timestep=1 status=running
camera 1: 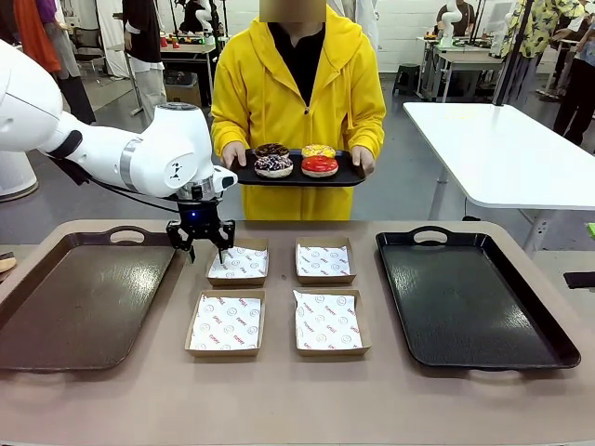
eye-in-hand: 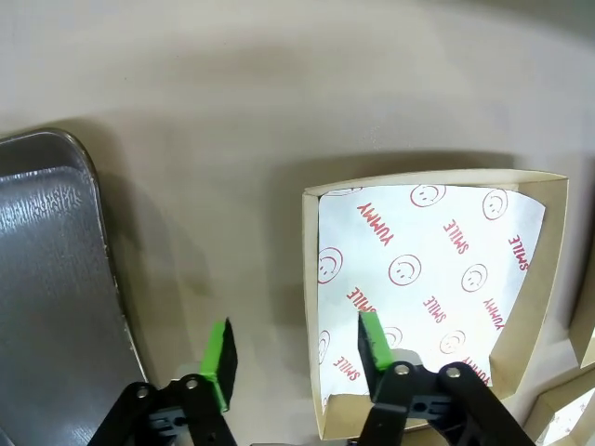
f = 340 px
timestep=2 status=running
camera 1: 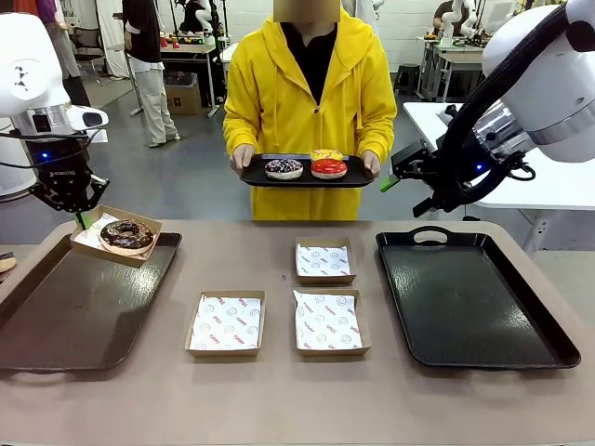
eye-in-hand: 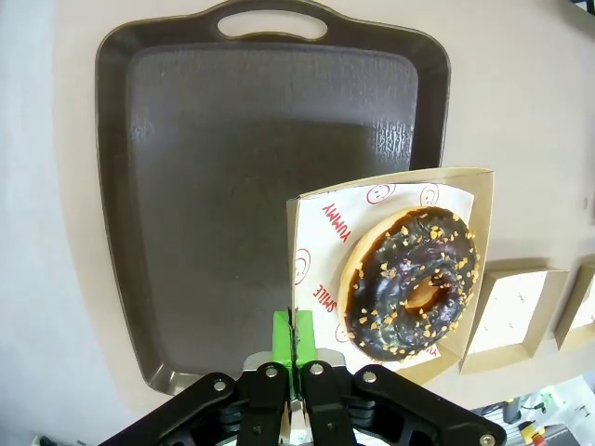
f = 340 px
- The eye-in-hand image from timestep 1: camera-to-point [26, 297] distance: 16.2 centimetres
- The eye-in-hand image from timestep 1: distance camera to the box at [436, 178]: 14.1 centimetres
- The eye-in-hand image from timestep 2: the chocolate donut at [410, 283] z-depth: 15.2 centimetres
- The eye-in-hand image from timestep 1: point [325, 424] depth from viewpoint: 17.0 centimetres
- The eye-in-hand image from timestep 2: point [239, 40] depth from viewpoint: 23.8 centimetres
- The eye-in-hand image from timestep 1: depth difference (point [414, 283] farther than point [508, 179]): 2.7 centimetres
